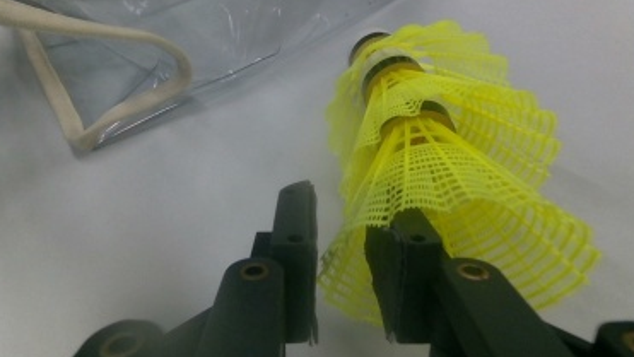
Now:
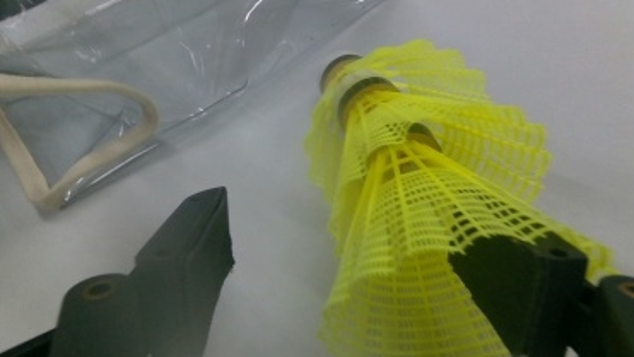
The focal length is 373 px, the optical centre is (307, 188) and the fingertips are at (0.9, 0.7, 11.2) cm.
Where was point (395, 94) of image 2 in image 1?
[419, 73]
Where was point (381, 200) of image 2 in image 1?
[388, 167]
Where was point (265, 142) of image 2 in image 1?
[290, 109]
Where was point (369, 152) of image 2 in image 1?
[384, 122]
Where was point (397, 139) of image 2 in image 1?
[411, 111]
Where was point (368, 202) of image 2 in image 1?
[376, 168]
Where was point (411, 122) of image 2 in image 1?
[426, 97]
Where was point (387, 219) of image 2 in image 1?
[389, 182]
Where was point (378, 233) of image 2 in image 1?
[379, 193]
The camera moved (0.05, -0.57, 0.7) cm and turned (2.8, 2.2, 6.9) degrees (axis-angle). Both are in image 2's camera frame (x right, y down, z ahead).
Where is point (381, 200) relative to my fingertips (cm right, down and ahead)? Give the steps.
In image 1: (388, 167)
Lens distortion: small
Without the rotation = (388, 167) rotated by (-2.8, -2.2, -6.9) degrees = (371, 177)
Shift in y = 177 - 200 = -23 px
Pixels from centre = 177 - 188 = -11 px
Depth = (focal length · move down - pixels from centre · move ahead) / shift = (373 · (-0.57) - (-11) · 0.7) / (-23) = (-212.61 - (-7.7)) / (-23) = -204.91 / (-23) = 8.9 cm
Right of the camera = (x - centre x) · depth / focal length = (381 - 307) · 8.9 / 373 = 1.8 cm
Down from the camera = (y - centre y) · depth / focal length = (200 - 188) · 8.9 / 373 = 0.3 cm
From the fingertips = (right, down, depth) - fingertips = (1.8, 0.3, 8.9) - (0.9, 0.7, 11.2) = (0.9, -0.4, -2.3) cm
If I closed now, would that point be between the fingertips? maybe
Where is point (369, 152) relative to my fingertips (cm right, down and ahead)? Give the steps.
In image 1: (384, 122)
Lens distortion: small, but the parallax is too slight for a reliable depth
Estimated depth ≈ 10.1 cm
Right of the camera = (x - centre x) · depth / focal length = (369 - 307) · 10.1 / 373 = 1.7 cm
Down from the camera = (y - centre y) · depth / focal length = (152 - 188) · 10.1 / 373 = -1.0 cm
From the fingertips = (right, down, depth) - fingertips = (1.7, -1.0, 10.1) - (0.9, 0.7, 11.2) = (0.8, -1.7, -1.1) cm
If I closed now, would that point be between the fingertips? no
